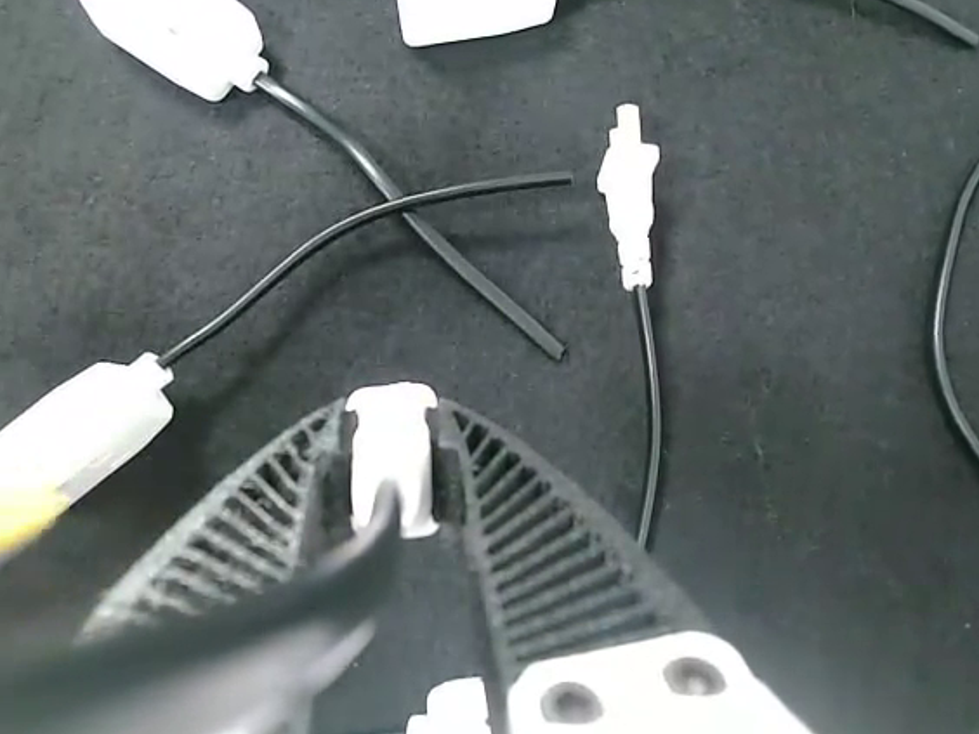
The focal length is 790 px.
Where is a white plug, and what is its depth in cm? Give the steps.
Location: (625, 179)
Opposite edges: (621, 281), (632, 104)
Span in the image = sqrt((632 - 621)**2 + (281 - 104)**2) = 177 px
Real span ~ 5.1 cm
Distance from the camera = focal length * real span / span in the image = 790 * 5.1 / 177 = 22.8 cm
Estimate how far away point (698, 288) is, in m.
0.23
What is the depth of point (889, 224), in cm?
23.1
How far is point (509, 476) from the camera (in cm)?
11.0
